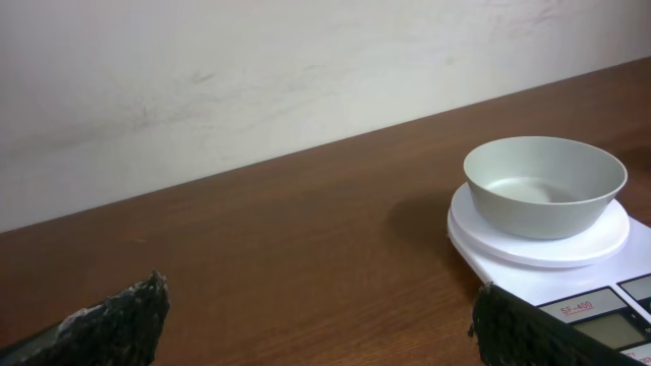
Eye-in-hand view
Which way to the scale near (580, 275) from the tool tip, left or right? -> Right.
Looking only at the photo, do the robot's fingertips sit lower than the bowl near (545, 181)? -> Yes.
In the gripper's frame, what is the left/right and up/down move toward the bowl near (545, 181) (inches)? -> Right 8.7 inches and down 2.8 inches.
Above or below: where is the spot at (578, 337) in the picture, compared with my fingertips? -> Below.
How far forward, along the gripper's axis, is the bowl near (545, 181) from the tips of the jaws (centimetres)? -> ~22.6 centimetres.
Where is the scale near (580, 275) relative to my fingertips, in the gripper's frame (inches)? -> Right 7.9 inches, down 4.1 inches and forward 5.1 inches.
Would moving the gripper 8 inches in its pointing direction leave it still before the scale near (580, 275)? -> No.
